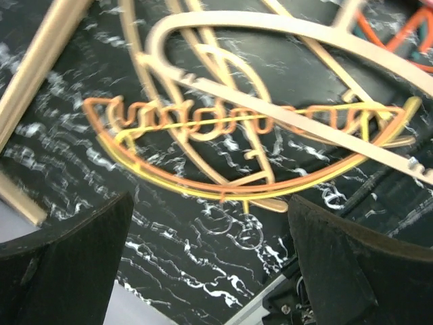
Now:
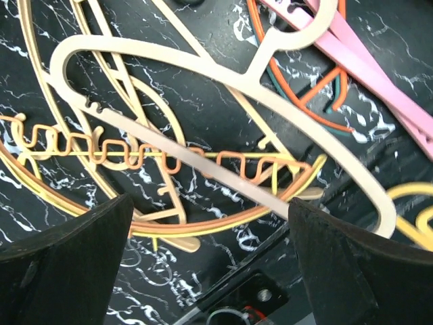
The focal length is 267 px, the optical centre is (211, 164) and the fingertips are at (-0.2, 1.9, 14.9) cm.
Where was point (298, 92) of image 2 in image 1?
[383, 40]
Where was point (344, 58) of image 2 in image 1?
out of view
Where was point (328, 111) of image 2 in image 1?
[414, 55]
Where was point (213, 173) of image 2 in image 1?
[305, 126]
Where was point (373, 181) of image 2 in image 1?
out of view
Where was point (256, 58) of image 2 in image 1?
[341, 10]
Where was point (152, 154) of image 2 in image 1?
[242, 118]
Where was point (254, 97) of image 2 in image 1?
[342, 45]
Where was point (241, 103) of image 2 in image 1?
[324, 61]
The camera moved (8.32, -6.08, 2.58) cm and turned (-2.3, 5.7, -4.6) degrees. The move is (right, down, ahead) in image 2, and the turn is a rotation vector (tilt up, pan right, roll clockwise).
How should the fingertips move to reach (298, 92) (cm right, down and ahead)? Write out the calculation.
Match in image 1: (383, 40)
Lens distortion: small
Corrected for the turn = (383, 40) rotated by (2.3, -5.7, 4.6) degrees = (359, 47)
Shift in x = 359 - 298 = 61 px
Pixels from centre = 359 - 211 = 148 px
Depth = (focal length * move right - pixels from centre * move ahead) / shift = (267 * 8.32 - 148 * 2.58) / 61 = (2221.44 - 381.84) / 61 = 1839.6 / 61 = 30.2 cm
Right of the camera = (x - centre x) * depth / focal length = (298 - 211) * 30.2 / 267 = 9.8 cm
Down from the camera = (y - centre y) * depth / focal length = (92 - 164) * 30.2 / 267 = -8.1 cm
From the fingertips = (right, down, depth) - fingertips = (9.8, -8.1, 30.2) - (-0.2, 1.9, 14.9) = (10.0, -10.0, 15.3) cm
Would the fingertips close on that exact spot? no
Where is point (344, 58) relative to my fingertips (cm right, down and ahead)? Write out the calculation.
Match in image 1: out of view, so can't triangulate
Depth by eye: about 26.1 cm
Right of the camera: about 13.1 cm
Down from the camera: about -10.5 cm
From the fingertips = (right, down, depth) - fingertips = (13.1, -10.5, 26.1) - (-0.2, 1.9, 14.9) = (13.3, -12.4, 11.2) cm
Would the fingertips close on that exact spot? no
